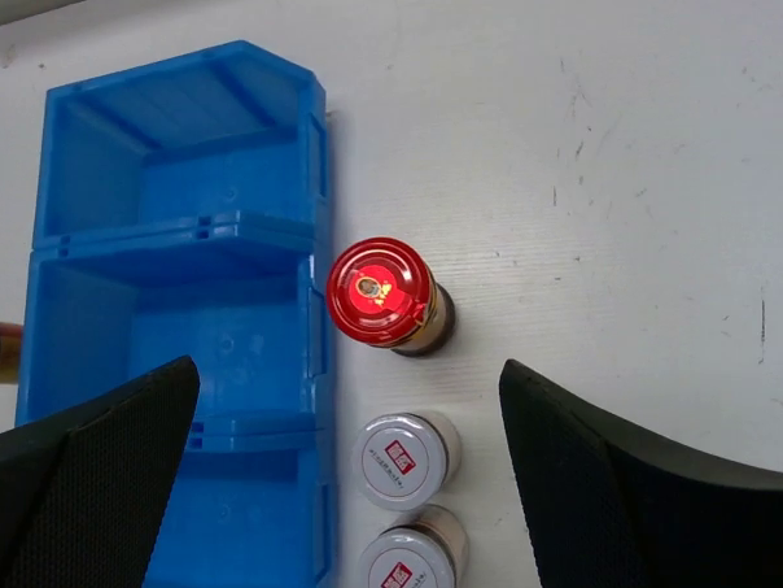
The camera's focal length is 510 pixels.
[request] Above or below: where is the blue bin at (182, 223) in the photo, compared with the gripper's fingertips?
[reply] The blue bin at (182, 223) appears above the gripper's fingertips in the photo.
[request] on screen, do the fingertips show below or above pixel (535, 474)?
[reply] The fingertips appear above pixel (535, 474) in the picture.
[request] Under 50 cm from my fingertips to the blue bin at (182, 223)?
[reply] Yep.
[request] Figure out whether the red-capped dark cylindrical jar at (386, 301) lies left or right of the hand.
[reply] right
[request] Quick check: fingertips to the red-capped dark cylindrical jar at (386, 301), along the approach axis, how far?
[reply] That'd be 11.2 cm.
